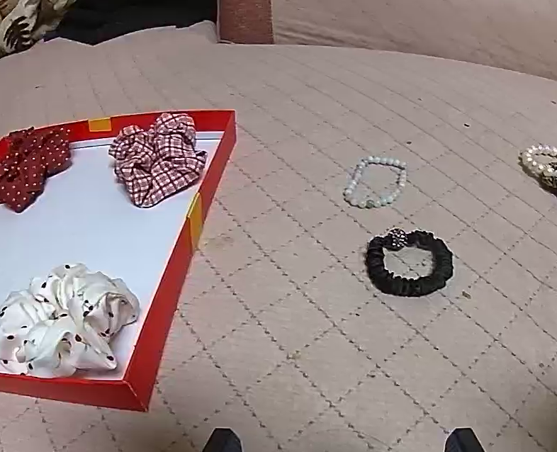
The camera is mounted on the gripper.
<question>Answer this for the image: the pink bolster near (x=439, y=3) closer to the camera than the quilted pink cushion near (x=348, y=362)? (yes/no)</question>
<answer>No</answer>
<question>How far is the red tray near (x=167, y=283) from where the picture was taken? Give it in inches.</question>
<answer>9.1 in</answer>
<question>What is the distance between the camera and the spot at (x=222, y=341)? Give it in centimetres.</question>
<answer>22.7 cm</answer>
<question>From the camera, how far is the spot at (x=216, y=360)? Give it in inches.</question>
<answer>8.6 in</answer>
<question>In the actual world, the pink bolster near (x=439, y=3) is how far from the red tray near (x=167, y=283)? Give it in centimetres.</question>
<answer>55.0 cm</answer>
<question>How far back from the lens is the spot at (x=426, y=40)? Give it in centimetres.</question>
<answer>57.9 cm</answer>
